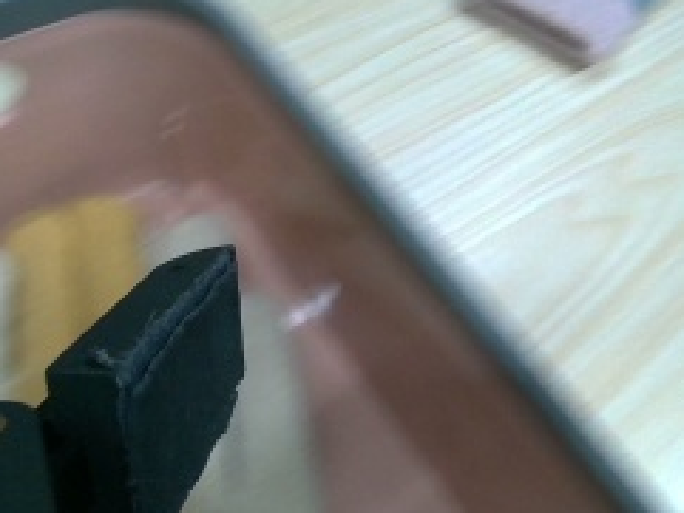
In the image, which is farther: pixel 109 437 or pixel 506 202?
pixel 506 202

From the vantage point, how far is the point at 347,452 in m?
0.20

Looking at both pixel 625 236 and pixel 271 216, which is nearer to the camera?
pixel 271 216

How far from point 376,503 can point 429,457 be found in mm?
22

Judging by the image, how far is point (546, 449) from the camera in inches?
5.22

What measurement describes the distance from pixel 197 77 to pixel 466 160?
0.396ft

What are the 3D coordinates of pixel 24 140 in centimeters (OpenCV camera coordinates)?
(-9.5, -3.5, 19.8)

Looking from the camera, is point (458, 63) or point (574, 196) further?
point (458, 63)

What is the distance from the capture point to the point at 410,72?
28.5 centimetres

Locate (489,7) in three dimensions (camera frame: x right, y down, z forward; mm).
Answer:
(75, -126, 302)

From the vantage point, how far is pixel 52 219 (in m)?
0.20

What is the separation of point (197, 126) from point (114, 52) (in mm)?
35

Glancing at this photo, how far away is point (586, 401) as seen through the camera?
0.703 feet

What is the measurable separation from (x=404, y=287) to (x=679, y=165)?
0.19 m

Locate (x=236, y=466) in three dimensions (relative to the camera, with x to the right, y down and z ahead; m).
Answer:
(-0.029, 0.058, 0.177)

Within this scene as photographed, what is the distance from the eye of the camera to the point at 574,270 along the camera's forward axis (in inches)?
9.42

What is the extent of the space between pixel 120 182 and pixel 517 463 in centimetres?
16.6

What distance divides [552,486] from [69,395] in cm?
11.1

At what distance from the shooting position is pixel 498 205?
0.25 meters

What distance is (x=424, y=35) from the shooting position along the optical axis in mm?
298

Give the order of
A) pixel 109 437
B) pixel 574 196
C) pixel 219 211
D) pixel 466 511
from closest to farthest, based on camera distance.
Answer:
1. pixel 109 437
2. pixel 466 511
3. pixel 219 211
4. pixel 574 196

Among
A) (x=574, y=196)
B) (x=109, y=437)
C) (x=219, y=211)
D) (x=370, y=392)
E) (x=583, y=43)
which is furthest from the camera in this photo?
(x=583, y=43)

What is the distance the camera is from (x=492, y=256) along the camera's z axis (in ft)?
0.79
